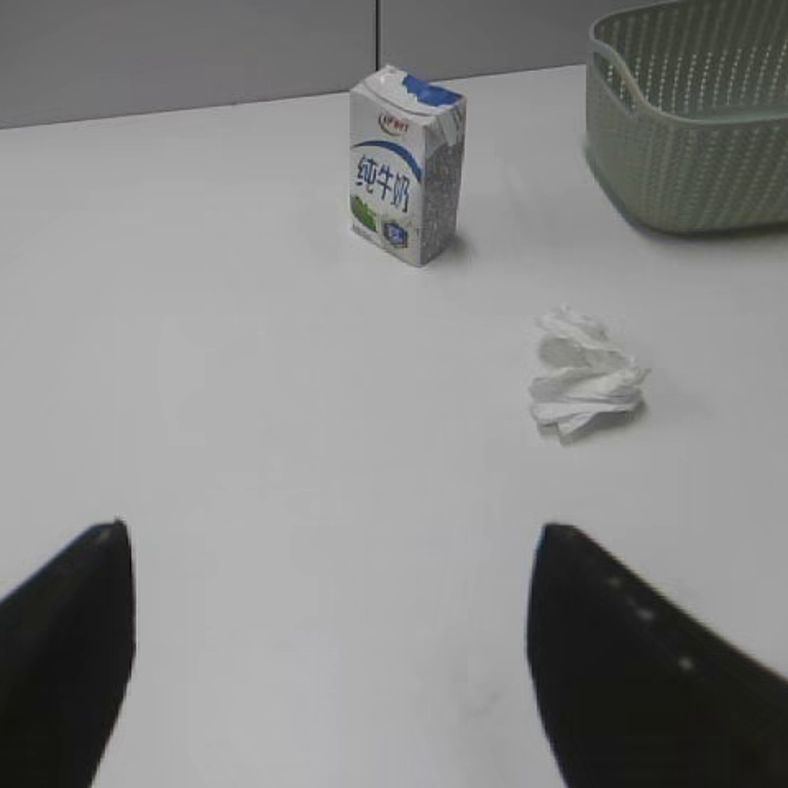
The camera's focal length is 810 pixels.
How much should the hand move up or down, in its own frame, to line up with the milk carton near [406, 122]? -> up by 3.8 cm
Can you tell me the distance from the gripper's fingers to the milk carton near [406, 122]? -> 37.3 cm
